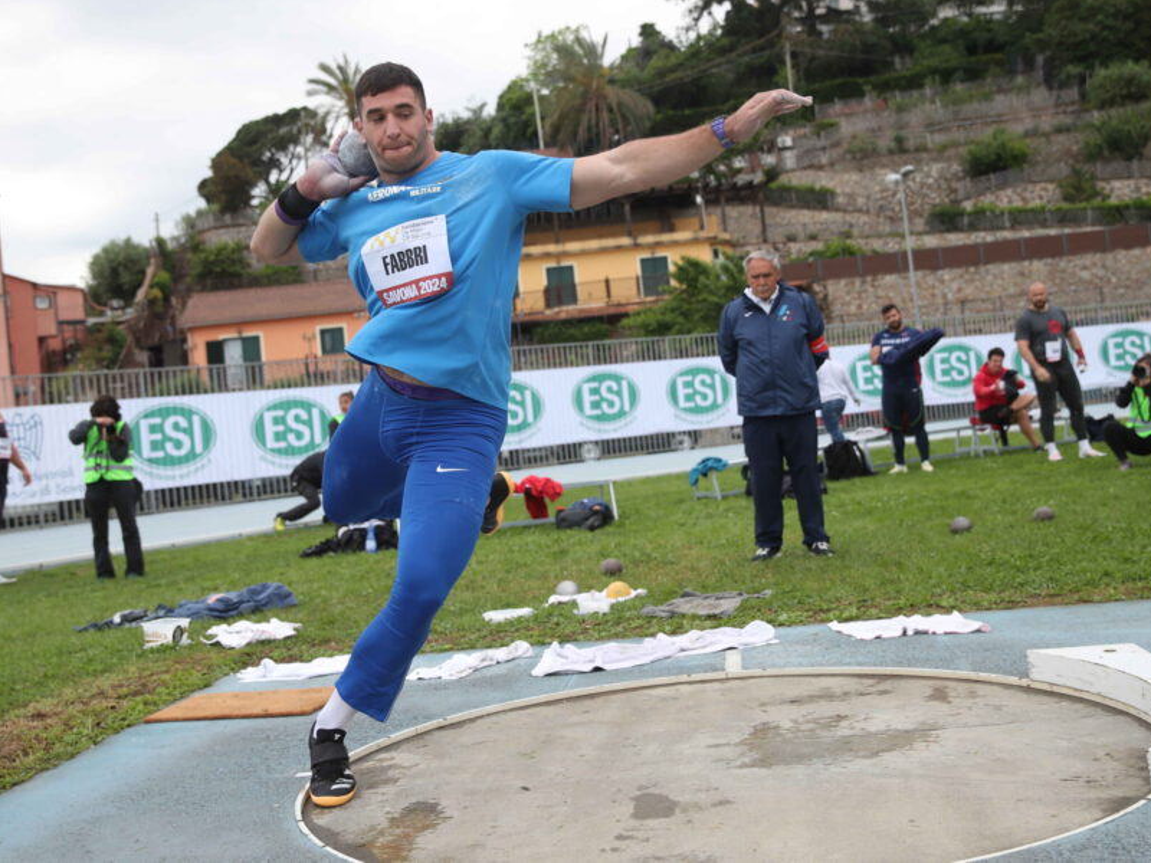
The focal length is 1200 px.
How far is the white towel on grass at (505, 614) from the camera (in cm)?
743.9
